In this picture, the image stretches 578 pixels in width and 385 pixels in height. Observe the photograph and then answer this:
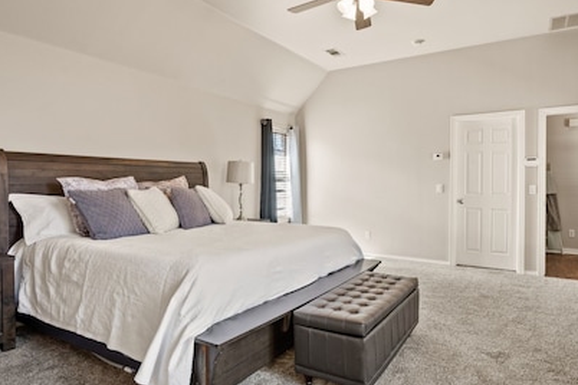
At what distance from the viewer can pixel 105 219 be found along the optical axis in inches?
128

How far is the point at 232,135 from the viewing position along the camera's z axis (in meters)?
5.73

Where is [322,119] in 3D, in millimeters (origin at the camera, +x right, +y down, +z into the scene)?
(596, -1229, 6517)

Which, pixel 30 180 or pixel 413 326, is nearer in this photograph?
pixel 413 326

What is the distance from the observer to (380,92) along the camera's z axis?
233 inches

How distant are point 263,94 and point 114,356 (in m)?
4.37

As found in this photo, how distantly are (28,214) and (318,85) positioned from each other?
4.54 m

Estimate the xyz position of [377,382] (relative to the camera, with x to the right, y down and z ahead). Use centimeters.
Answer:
(54, 113, 231)

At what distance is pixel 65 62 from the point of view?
389cm

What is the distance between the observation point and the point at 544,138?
467 centimetres

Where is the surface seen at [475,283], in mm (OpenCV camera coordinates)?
(2177, 1057, 4388)

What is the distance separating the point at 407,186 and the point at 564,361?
3451mm

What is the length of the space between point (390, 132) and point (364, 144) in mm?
459

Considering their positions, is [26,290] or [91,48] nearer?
[26,290]

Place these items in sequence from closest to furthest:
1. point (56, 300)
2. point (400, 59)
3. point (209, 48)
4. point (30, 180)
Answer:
1. point (56, 300)
2. point (30, 180)
3. point (209, 48)
4. point (400, 59)

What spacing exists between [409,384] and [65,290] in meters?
2.31

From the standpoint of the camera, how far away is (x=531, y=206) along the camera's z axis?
4748 millimetres

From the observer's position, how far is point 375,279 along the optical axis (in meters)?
2.93

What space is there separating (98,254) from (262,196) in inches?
145

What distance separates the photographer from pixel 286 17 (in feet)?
14.0

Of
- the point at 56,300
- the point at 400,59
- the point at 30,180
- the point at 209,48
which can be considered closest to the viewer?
the point at 56,300

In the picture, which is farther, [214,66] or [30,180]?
[214,66]

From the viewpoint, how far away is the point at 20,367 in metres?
2.70
